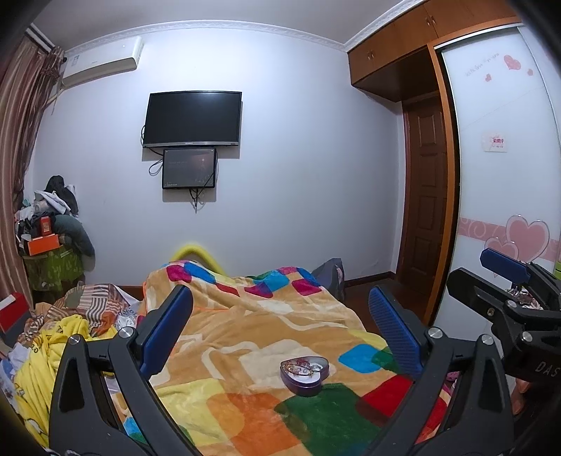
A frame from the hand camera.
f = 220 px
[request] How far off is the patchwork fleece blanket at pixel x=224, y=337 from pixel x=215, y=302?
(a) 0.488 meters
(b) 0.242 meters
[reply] b
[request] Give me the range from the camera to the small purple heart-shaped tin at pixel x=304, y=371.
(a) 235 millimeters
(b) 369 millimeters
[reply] b
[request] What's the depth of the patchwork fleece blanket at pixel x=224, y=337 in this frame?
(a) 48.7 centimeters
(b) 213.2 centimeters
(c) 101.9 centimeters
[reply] a
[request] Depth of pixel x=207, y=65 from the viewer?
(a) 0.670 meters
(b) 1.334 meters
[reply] b
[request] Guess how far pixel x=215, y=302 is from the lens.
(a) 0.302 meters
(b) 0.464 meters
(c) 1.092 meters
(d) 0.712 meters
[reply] d
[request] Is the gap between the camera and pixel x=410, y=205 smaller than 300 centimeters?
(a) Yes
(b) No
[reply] a
